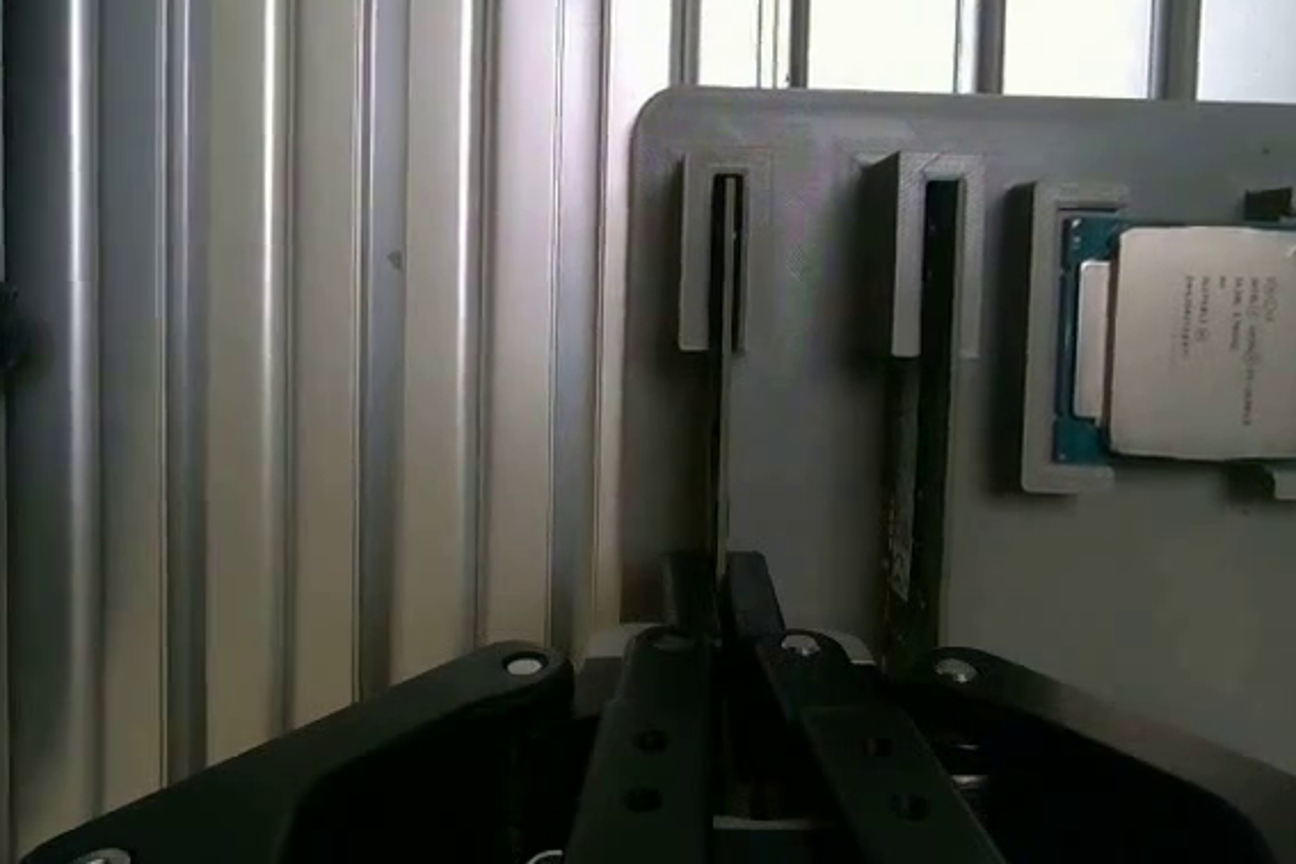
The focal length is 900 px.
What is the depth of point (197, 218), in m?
0.187
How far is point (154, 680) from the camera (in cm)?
18.7
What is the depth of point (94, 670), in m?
0.187
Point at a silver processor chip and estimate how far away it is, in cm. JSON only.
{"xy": [1217, 305], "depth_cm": 16.2}
